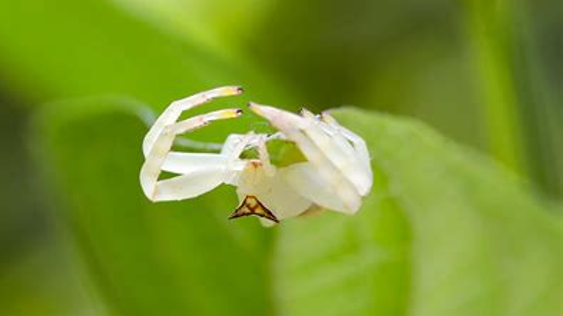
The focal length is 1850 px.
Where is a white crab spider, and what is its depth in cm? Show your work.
Pixel: (258, 176)
Opposite edges: (143, 150), (370, 173)
Span in pixels = sqrt((370 - 143)^2 + (173 - 150)^2) = 228 px
Physical span: about 1.5 cm
Distance = focal length * physical span / span in pixels = 1850 * 1.5 / 228 = 12.2 cm
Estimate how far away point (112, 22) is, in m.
0.147
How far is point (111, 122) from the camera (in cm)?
13.2
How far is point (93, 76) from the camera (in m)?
0.152
